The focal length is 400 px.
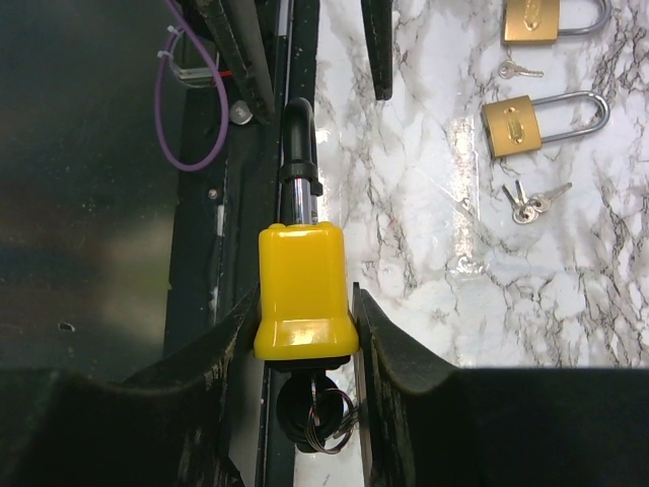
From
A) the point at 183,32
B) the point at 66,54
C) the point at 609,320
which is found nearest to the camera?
the point at 609,320

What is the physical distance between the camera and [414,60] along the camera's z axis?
437 millimetres

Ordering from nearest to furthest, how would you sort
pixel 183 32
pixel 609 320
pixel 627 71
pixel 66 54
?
1. pixel 609 320
2. pixel 627 71
3. pixel 183 32
4. pixel 66 54

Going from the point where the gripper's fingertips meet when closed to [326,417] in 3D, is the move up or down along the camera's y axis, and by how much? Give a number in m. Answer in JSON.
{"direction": "down", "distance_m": 0.032}

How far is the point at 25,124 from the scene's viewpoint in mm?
538

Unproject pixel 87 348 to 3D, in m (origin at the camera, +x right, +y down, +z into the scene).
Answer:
(-0.286, 0.123, 0.470)

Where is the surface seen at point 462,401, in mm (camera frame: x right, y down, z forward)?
(13, 15, 39)

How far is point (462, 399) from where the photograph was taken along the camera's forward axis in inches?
1.53

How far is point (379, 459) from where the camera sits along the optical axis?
82mm

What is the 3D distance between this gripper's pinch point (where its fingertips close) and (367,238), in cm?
27.8

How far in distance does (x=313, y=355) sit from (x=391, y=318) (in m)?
0.32

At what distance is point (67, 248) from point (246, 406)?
500 mm

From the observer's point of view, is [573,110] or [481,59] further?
[481,59]

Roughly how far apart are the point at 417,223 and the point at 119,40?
1.511 ft

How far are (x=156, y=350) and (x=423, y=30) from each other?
469 mm

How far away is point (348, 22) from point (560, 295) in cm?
37.4

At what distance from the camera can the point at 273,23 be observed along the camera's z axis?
47.3cm

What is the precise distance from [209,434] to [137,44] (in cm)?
58.1

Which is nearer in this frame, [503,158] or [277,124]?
[503,158]

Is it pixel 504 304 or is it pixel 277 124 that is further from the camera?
pixel 277 124

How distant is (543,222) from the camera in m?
0.39

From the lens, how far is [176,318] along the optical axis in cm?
45.1

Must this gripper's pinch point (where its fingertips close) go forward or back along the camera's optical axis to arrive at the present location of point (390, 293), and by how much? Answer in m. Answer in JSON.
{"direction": "forward", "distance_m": 0.260}

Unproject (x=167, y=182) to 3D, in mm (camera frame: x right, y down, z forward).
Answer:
(-192, -77, 478)

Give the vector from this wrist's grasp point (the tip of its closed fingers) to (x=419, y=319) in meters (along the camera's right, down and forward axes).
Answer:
(0.099, 0.054, 0.251)

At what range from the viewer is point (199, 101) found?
19.00 inches

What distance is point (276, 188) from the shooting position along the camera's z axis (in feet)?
1.49
